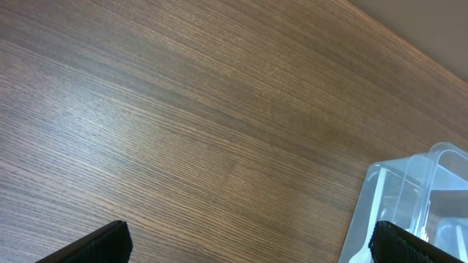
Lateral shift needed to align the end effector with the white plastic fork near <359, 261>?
My estimate is 12.9 centimeters right.
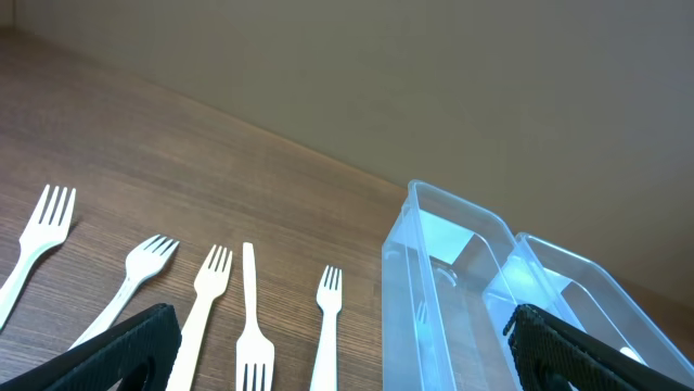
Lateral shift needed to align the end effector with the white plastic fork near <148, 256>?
My estimate is 16.2 centimeters left.
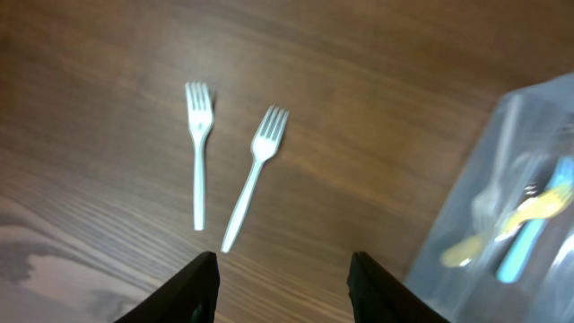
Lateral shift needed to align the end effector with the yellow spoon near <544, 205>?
My estimate is 29.6 centimeters right.
